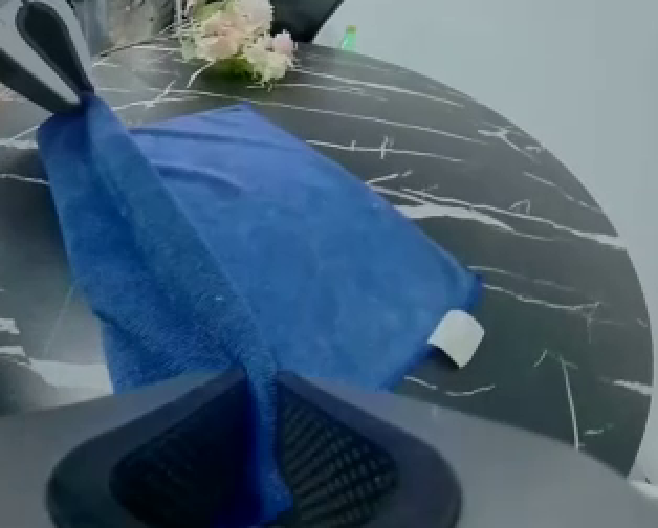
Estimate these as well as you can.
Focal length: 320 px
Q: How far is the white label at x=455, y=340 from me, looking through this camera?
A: ~7.0 inches.
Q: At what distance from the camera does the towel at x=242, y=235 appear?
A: ~7.5 inches.
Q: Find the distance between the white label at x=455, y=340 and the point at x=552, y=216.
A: ~9.0 inches.
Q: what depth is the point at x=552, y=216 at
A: ~12.2 inches.
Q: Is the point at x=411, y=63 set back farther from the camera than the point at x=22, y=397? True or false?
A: True.
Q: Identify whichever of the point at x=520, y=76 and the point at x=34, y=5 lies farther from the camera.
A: The point at x=520, y=76.
